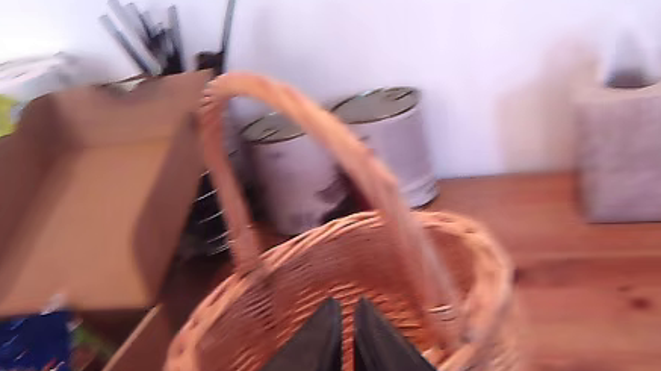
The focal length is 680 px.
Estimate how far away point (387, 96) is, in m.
0.759
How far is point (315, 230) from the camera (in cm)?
48.2
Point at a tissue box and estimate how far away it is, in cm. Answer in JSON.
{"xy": [637, 141], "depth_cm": 59.7}
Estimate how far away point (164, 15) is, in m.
0.814
